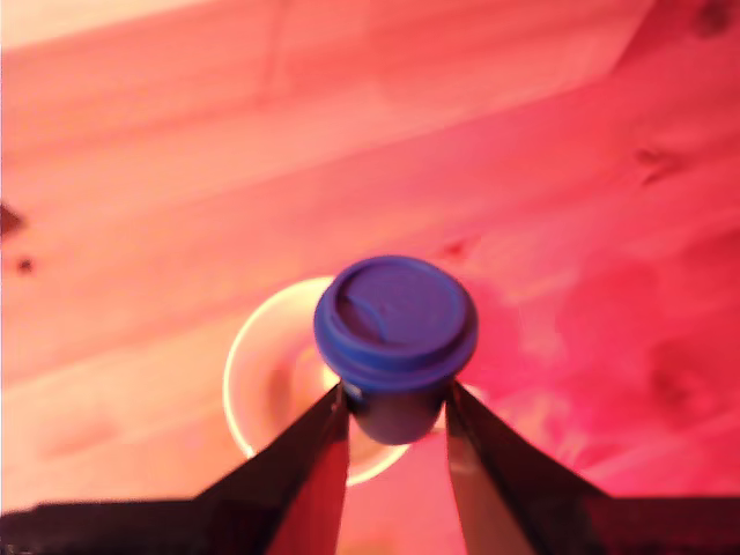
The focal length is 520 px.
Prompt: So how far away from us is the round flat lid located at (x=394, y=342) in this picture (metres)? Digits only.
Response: 0.090

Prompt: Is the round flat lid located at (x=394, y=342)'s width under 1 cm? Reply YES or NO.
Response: NO

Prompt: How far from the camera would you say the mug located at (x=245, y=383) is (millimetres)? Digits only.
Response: 214

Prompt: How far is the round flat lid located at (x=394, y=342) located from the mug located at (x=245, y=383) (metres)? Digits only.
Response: 0.139

